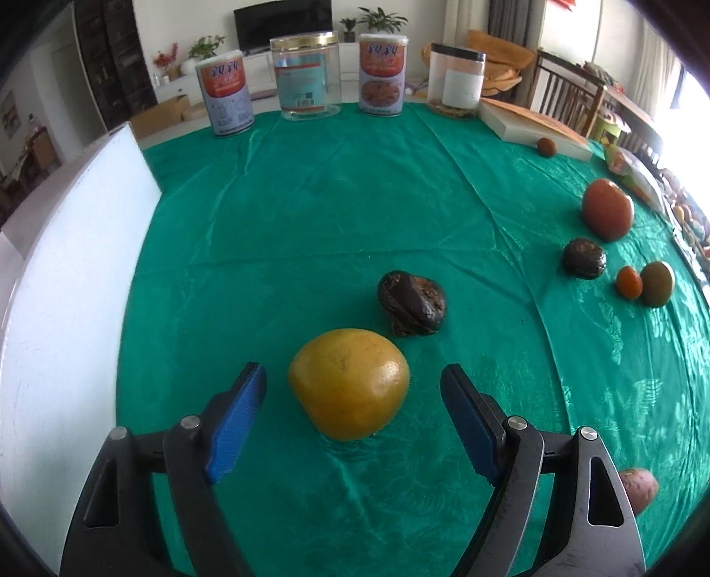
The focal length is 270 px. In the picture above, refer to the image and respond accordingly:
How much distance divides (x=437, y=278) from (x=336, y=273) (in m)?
0.066

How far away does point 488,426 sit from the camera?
0.232 feet

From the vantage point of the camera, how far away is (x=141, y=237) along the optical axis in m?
0.196

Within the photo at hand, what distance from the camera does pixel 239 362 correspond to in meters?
0.144

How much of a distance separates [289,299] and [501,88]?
6.135 ft

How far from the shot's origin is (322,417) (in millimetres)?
97

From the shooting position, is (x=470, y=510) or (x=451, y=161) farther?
(x=451, y=161)

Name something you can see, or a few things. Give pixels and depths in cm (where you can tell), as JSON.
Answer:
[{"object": "flat box", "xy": [533, 124], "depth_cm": 28.6}, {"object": "yellow-orange fruit", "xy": [349, 383], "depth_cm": 9.7}, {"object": "small red fruit", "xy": [546, 147], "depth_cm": 27.0}, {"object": "white foam board", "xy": [67, 284]}, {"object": "big red fruit", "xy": [607, 210]}, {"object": "dark wrinkled fruit", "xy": [413, 303], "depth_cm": 13.1}]

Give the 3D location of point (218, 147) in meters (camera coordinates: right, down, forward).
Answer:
(-0.170, -0.187, 0.285)

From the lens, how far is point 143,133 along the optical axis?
1634 millimetres

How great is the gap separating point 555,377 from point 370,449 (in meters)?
0.122

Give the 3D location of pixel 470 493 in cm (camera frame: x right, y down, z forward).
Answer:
(6.0, 10.1, 10.2)

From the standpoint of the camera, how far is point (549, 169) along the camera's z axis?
26.2 cm

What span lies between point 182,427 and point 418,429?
10.7 cm

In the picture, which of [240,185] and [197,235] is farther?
[240,185]

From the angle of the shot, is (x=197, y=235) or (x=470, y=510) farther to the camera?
(x=197, y=235)

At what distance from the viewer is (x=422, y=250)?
0.602 feet

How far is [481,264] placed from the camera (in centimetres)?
17.8
